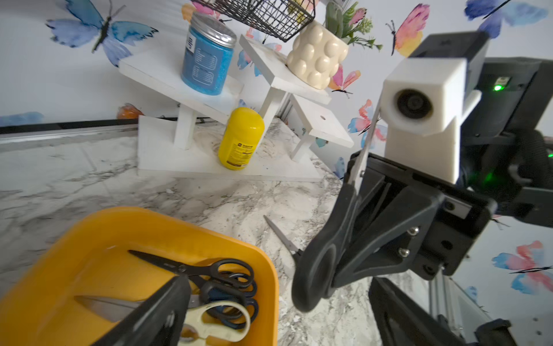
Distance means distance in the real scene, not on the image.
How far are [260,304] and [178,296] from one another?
0.214m

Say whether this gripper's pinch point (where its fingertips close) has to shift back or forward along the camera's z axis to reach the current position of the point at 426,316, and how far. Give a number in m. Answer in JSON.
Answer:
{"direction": "back", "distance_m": 0.029}

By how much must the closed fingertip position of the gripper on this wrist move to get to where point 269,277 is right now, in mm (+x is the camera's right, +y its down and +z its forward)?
(-14, 86, 184)

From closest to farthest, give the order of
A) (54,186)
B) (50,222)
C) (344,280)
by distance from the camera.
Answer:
1. (344,280)
2. (50,222)
3. (54,186)

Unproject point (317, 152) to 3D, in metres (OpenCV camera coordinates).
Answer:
(0.151, -0.087, 0.769)

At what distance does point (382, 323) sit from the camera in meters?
0.085

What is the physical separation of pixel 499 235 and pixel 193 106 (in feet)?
2.471

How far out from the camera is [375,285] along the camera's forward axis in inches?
3.54

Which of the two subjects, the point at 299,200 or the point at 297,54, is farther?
the point at 299,200

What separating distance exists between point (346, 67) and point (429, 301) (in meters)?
0.682

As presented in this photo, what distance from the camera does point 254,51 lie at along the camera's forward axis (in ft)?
1.129

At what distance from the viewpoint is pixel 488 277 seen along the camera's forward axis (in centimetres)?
52.0

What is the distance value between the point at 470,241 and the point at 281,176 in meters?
0.421

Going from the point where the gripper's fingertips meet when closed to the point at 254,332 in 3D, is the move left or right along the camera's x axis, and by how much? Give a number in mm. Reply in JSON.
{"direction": "left", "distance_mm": 33}

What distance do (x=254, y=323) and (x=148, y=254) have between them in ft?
0.558

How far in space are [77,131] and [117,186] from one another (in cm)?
13.2

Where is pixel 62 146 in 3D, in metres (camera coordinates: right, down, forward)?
(-0.348, -0.044, 0.310)

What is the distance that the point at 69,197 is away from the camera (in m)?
0.272

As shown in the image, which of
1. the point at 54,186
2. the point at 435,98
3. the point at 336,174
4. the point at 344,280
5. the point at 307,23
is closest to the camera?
the point at 435,98

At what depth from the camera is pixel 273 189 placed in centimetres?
49.2

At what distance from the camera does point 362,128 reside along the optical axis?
675 mm

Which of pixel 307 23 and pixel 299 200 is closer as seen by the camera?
pixel 307 23

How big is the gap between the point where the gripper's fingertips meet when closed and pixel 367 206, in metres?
0.076

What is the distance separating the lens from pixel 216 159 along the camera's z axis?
439 mm

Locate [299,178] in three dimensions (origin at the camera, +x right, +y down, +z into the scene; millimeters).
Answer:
(60, 7, 562)

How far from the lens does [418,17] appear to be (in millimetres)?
526

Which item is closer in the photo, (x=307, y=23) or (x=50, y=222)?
(x=50, y=222)
